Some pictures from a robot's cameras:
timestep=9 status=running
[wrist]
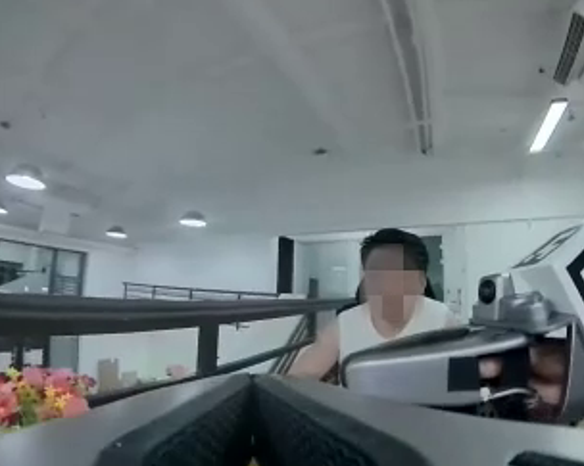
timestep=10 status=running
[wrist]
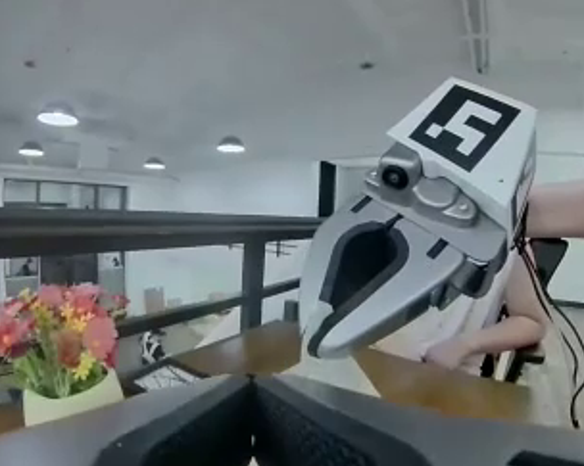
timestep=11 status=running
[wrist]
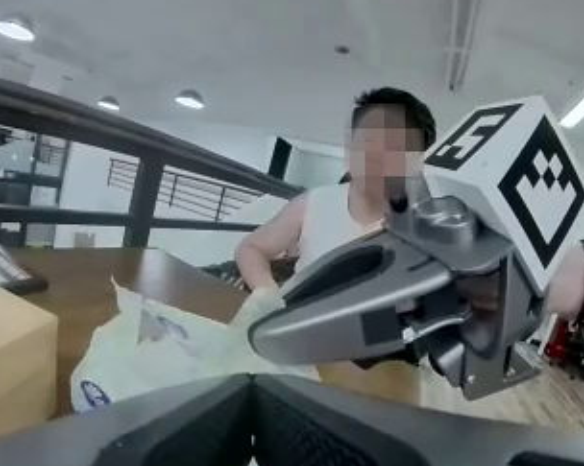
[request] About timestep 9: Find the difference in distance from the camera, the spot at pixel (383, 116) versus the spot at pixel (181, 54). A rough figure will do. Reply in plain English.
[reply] 4 feet behind.
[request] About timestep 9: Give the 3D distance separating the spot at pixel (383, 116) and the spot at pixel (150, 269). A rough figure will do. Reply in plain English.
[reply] That's roughly 18 feet.
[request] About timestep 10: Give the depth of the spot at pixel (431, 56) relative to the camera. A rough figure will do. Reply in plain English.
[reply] I'd estimate 12 feet.
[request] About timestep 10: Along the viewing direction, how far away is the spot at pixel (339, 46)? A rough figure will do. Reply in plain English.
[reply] I'd estimate 11 feet.
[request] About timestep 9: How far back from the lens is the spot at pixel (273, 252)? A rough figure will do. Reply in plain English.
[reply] I'd estimate 20 feet.
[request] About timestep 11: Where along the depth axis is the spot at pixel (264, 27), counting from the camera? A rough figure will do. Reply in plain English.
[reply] I'd say 11 feet.
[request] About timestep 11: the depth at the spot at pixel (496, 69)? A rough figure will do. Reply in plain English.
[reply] It's roughly 10 feet from the lens.
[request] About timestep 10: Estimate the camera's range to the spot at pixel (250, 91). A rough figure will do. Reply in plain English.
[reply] 15 feet or so.
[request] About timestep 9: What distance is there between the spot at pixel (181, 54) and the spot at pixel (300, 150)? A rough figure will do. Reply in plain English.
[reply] Around 8 feet.
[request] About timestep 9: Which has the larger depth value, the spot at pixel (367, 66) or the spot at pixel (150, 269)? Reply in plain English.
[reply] That's the spot at pixel (150, 269).
